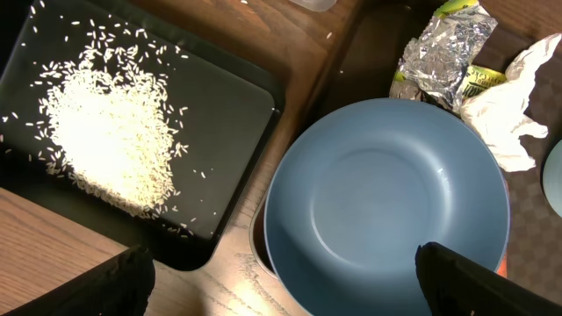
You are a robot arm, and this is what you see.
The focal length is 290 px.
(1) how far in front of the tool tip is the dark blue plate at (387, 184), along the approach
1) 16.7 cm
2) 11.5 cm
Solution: 1
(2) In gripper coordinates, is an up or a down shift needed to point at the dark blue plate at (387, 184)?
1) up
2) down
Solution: 2
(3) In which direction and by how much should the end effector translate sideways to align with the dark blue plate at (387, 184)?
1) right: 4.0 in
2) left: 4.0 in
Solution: 1
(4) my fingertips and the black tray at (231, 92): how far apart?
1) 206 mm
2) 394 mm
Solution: 1
